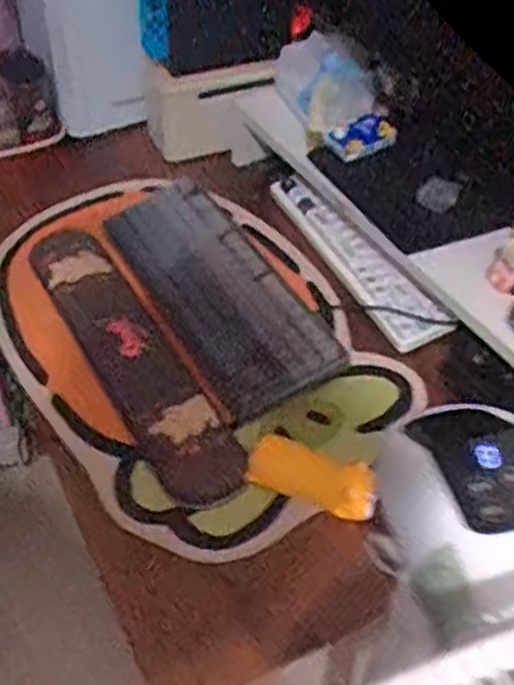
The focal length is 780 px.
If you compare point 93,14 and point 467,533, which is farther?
point 93,14

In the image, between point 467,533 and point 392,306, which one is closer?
point 467,533

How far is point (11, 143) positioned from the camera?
105.2 cm

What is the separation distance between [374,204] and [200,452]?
1.188ft

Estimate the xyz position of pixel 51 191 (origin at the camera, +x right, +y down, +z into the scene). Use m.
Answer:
(-0.302, -0.221, 1.144)

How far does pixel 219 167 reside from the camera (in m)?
1.108

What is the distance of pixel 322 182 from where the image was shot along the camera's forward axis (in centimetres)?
95.4

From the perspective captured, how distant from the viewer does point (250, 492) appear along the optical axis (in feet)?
2.447

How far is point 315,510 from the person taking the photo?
0.741 meters

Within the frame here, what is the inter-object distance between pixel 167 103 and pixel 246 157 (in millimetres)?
129

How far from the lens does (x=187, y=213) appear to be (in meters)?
0.968

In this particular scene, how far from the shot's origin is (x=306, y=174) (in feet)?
3.299

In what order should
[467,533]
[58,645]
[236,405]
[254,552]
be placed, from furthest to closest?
[58,645]
[236,405]
[254,552]
[467,533]

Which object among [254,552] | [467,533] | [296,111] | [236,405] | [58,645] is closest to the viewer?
[467,533]

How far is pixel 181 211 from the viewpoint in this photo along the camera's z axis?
38.29 inches

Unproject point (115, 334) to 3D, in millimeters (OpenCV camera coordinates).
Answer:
(-160, -9, 878)

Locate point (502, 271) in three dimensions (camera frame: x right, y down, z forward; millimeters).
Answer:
(247, -71, 814)

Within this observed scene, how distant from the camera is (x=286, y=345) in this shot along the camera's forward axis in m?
0.840

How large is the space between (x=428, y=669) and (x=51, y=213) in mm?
870

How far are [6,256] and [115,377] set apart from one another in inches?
9.23

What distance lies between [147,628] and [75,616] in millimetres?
669

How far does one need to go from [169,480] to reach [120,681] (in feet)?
2.365
